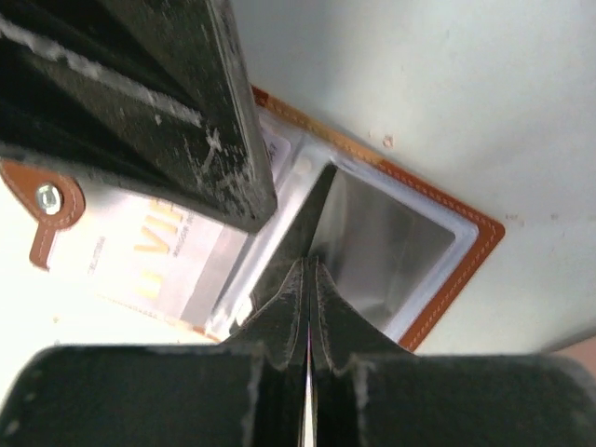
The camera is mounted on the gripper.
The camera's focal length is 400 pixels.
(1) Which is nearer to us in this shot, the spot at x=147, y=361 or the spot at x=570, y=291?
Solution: the spot at x=147, y=361
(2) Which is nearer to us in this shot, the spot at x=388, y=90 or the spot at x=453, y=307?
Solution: the spot at x=388, y=90
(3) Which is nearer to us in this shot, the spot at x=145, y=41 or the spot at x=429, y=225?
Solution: the spot at x=145, y=41
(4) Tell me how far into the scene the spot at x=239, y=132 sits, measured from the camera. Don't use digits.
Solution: ten centimetres
